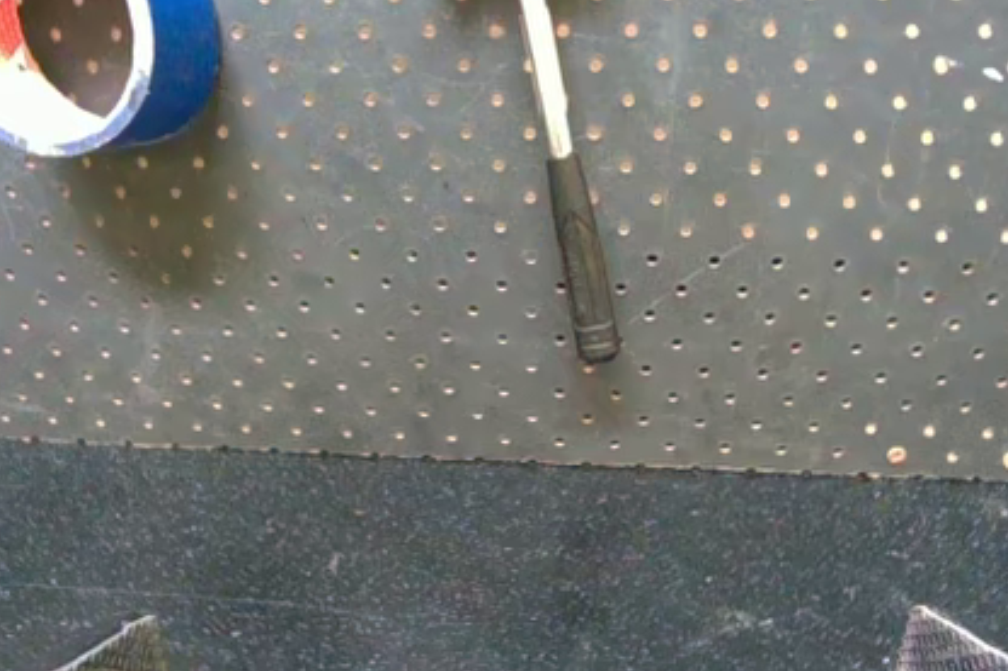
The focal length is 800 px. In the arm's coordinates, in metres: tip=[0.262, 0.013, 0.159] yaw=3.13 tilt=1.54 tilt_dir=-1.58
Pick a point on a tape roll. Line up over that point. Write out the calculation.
Tape roll: pixel (13, 85)
Spot straight below the gripper: below the image
Gap right in the image ≈ -0.206 m
Gap up in the image ≈ 0.244 m
Image right, in the arm's axes = (cos(yaw), sin(yaw)) = (cos(3.13), sin(3.13)) = (-1.000, 0.012)
Image up, in the arm's axes = (-sin(yaw), cos(yaw)) = (-0.012, -1.000)
Move = gap right × image right + gap up × image up = -0.206 × (-1.000, 0.012) + 0.244 × (-0.012, -1.000) = (0.203, -0.246) m
Goal = tip + move = (0.262, 0.013) + (0.203, -0.246) = (0.465, -0.233) m
Distance to move = √(0.203² + (-0.246)²) = 0.319 m
Lined up already (within 0.02 m)? 0.319 ≥ 0.02, so no
